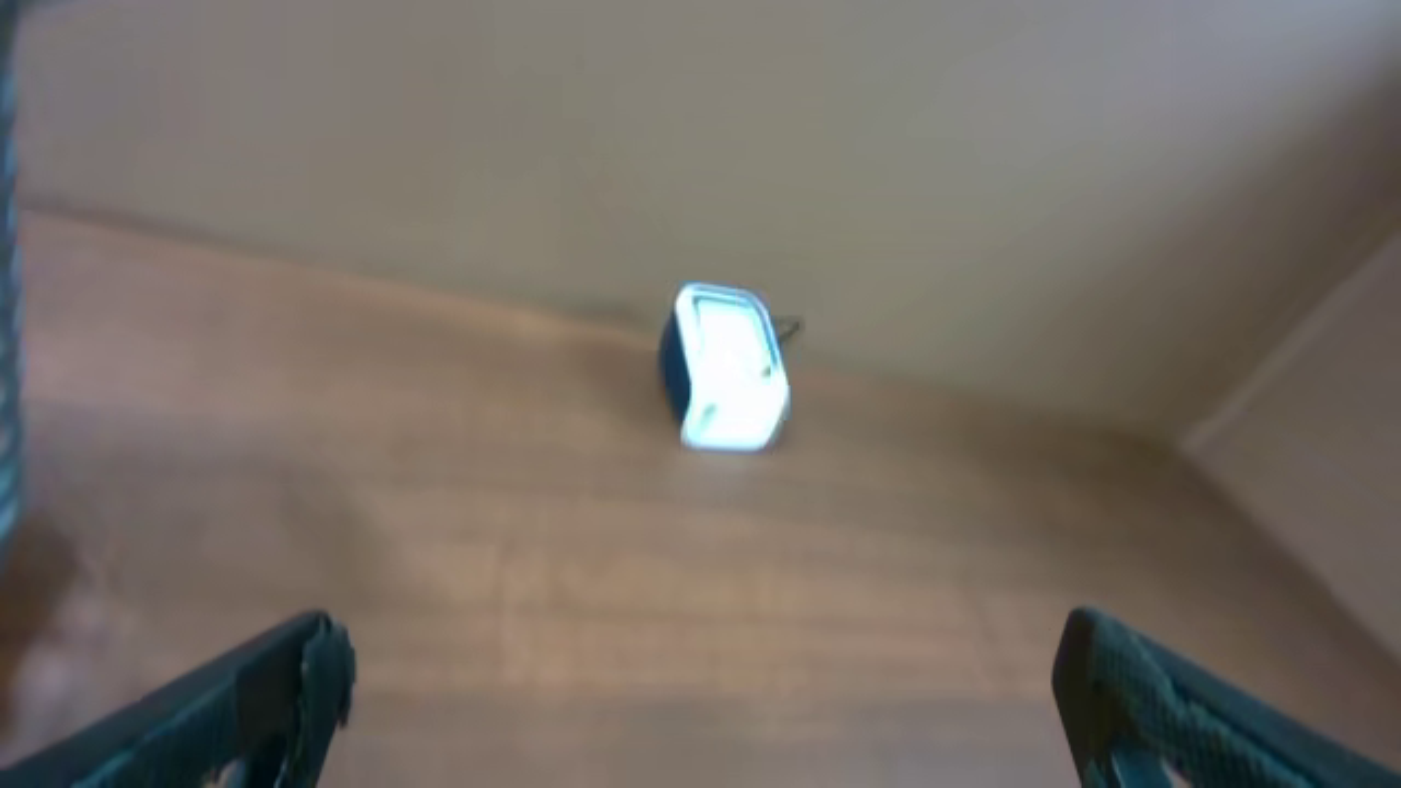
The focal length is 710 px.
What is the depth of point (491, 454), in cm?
50.9
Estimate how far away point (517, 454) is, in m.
0.518
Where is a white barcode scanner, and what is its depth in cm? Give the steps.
Location: (723, 353)
Edge pixels: (724, 287), (724, 449)
Span in pixels = 449 - 287 = 162 px
Real span ≈ 14.2 cm
Depth = focal length * real span / span in pixels = 710 * 14.2 / 162 = 62.2 cm
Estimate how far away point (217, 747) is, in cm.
7.2
